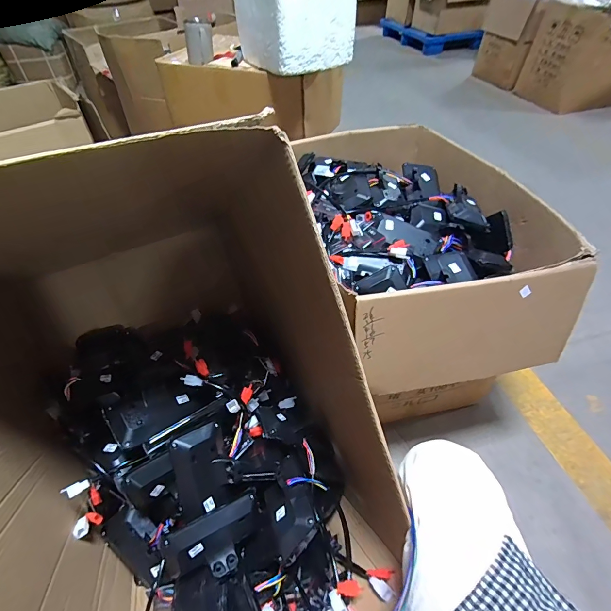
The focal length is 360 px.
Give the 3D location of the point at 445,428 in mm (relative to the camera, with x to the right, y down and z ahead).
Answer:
(379, 337, 985)

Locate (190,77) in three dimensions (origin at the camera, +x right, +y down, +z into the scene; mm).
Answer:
(-348, -687, 1085)

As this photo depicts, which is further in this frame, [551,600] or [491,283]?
[491,283]

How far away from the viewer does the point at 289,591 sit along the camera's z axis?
55.4 cm

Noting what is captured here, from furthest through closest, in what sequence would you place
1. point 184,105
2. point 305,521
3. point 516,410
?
point 184,105
point 516,410
point 305,521

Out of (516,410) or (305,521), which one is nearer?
(305,521)

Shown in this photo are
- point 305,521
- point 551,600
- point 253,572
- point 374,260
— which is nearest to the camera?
point 551,600

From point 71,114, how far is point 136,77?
17.84 inches

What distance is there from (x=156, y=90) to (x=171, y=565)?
1.67 m

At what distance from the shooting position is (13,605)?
35.4cm

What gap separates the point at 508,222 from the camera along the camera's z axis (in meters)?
0.82

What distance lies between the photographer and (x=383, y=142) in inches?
42.67

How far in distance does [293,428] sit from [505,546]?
1.138 ft

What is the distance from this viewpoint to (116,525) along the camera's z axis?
605 mm

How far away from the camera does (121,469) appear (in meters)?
0.58

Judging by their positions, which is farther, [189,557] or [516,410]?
[516,410]

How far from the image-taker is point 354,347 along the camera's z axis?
39.4cm

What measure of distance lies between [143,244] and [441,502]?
71.5cm

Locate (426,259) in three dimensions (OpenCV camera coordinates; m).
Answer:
(0.247, -0.092, 0.758)

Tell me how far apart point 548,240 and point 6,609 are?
99.5cm

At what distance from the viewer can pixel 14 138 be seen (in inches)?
42.28

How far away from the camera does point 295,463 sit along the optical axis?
2.037 feet

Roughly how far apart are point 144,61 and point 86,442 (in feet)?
4.96
